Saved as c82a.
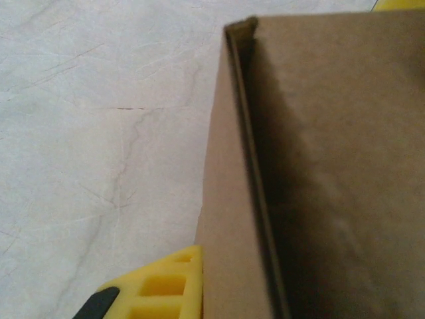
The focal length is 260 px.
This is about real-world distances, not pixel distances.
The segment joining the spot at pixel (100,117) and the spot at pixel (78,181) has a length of 1.8 inches.
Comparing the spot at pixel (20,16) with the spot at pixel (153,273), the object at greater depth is the spot at pixel (20,16).
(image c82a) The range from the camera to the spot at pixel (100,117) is 6.9 inches.
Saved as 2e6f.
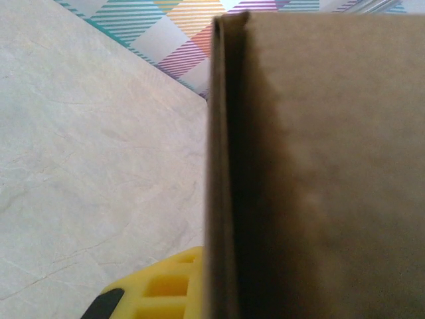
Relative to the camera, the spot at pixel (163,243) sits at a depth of 12.0 inches.
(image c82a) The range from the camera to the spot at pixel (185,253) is 3.3 inches.
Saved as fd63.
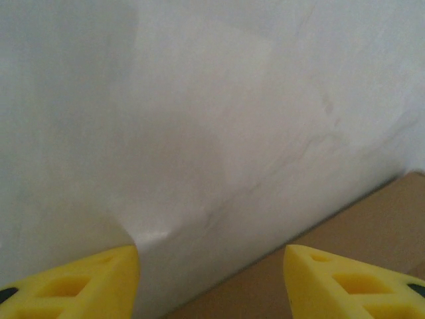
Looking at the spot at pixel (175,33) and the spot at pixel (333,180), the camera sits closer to the spot at pixel (175,33).
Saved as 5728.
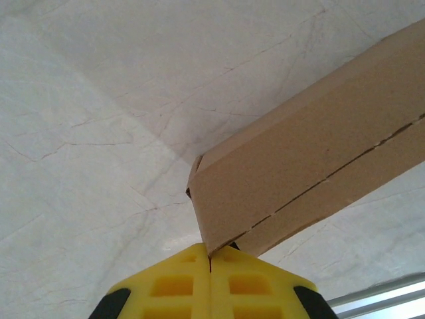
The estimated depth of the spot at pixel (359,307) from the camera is 10.8 inches.
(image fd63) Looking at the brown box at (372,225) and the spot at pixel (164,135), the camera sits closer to the spot at pixel (164,135).
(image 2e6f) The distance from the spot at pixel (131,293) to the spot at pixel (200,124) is 21.8 inches.
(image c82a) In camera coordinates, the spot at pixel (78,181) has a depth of 6.2 inches.
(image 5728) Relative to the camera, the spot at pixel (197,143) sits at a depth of 9.6 inches.
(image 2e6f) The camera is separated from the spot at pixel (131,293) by 2.4 inches.
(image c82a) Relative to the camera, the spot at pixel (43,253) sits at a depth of 5.5 inches.
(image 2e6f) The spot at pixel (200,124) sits 23.7 inches from the camera.
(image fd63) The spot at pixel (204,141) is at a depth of 3.4 inches.
